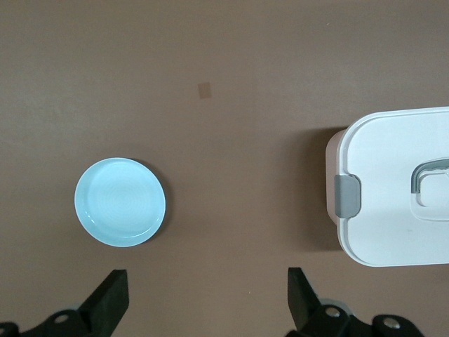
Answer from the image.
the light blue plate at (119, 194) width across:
7.4 inches
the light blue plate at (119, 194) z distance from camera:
22.1 inches
